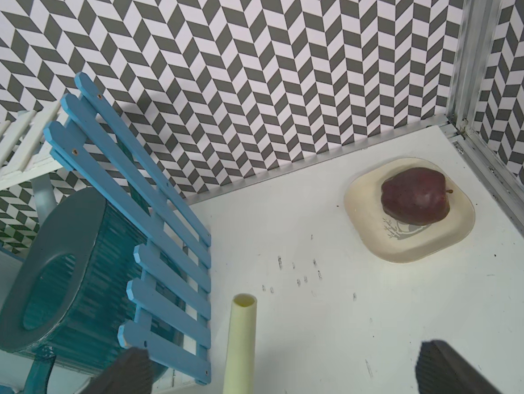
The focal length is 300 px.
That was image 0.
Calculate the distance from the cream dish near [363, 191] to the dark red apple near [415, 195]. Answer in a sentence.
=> The Euclidean distance from the cream dish near [363, 191] to the dark red apple near [415, 195] measures 9.5 cm.
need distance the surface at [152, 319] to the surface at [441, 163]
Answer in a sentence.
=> distance from the surface at [152, 319] to the surface at [441, 163] is roughly 46.1 cm
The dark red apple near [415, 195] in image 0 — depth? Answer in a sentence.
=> Relative to the camera, the dark red apple near [415, 195] in image 0 sits at a depth of 38.3 cm.
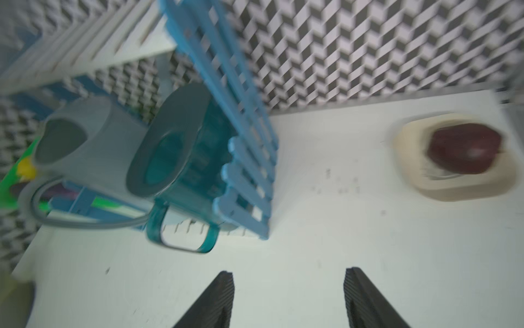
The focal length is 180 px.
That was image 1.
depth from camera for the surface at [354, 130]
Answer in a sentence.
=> The picture puts the surface at [354, 130] at a depth of 40.4 cm.
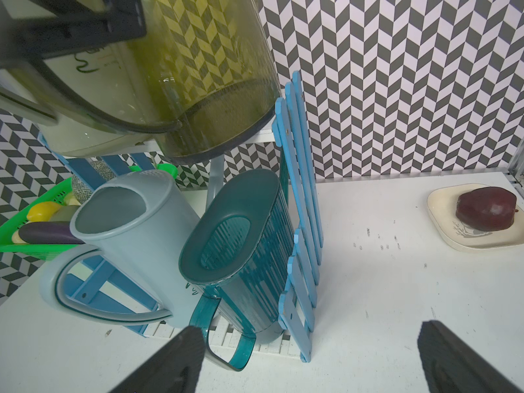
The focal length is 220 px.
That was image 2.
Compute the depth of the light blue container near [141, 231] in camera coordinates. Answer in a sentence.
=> The depth at the light blue container near [141, 231] is 24.0 cm.
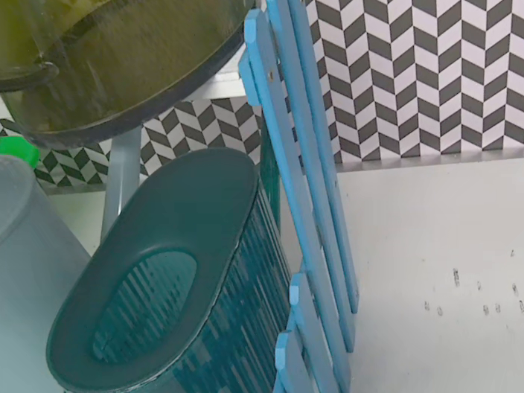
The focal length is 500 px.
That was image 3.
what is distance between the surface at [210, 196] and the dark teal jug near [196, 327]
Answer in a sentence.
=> The surface at [210, 196] and the dark teal jug near [196, 327] are 8.2 cm apart.
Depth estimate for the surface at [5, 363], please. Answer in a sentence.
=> The picture puts the surface at [5, 363] at a depth of 28.0 cm.
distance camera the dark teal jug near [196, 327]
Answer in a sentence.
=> The camera sees the dark teal jug near [196, 327] at a depth of 23.9 cm.
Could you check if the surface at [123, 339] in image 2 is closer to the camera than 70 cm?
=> yes
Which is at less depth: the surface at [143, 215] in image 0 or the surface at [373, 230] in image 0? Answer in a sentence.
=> Of the surface at [143, 215] in image 0 and the surface at [373, 230] in image 0, the one in front from the camera's view is the surface at [143, 215] in image 0.
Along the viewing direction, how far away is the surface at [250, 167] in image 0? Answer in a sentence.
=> The depth of the surface at [250, 167] in image 0 is 57.3 cm.
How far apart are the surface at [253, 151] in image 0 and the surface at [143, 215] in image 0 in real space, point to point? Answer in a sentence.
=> The estimated distance from the surface at [143, 215] in image 0 to the surface at [253, 151] in image 0 is 26.7 cm.
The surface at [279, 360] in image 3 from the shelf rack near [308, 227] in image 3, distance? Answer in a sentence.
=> Measured in 3D, the distance from the surface at [279, 360] in image 3 to the shelf rack near [308, 227] in image 3 is 7.4 cm.
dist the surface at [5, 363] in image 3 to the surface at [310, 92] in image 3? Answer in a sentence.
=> The segment joining the surface at [5, 363] in image 3 and the surface at [310, 92] in image 3 has a length of 22.7 cm.
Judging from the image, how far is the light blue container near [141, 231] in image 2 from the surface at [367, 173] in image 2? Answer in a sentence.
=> A string stretched from the light blue container near [141, 231] in image 2 to the surface at [367, 173] in image 2 would measure 51.8 cm.
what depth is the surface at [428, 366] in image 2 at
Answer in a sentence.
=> The depth at the surface at [428, 366] in image 2 is 7.2 cm.
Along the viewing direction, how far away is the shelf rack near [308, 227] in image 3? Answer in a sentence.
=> Relative to the camera, the shelf rack near [308, 227] in image 3 sits at a depth of 29.5 cm.
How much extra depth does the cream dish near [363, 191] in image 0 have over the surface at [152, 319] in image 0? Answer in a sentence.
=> Compared with the surface at [152, 319] in image 0, the cream dish near [363, 191] in image 0 is farther from the lens by 14.4 cm.
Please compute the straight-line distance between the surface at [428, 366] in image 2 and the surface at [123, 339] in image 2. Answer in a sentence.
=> The direct distance between the surface at [428, 366] in image 2 and the surface at [123, 339] in image 2 works out to 47.2 cm.
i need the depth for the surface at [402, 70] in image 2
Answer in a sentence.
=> The estimated depth of the surface at [402, 70] in image 2 from the camera is 39.9 cm.
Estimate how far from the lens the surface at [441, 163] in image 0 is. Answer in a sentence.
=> Relative to the camera, the surface at [441, 163] in image 0 sits at a depth of 47.8 cm.
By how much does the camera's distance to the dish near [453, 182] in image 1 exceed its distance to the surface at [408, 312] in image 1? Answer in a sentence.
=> Behind the surface at [408, 312] in image 1, at a greater camera distance, sits the dish near [453, 182] in image 1, by 4.8 cm.
